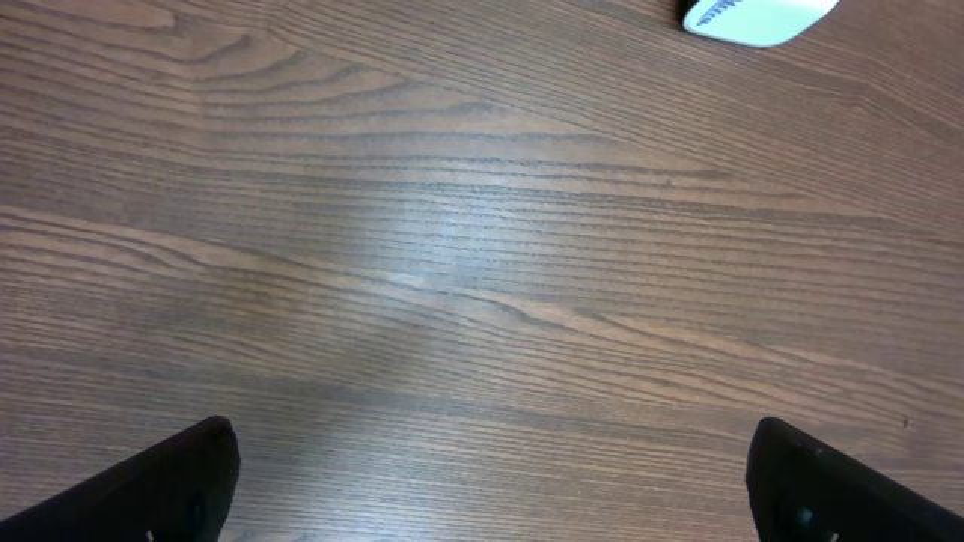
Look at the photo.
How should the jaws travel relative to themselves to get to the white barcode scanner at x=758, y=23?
Head 18.6cm right, 7.9cm up and 29.9cm forward.
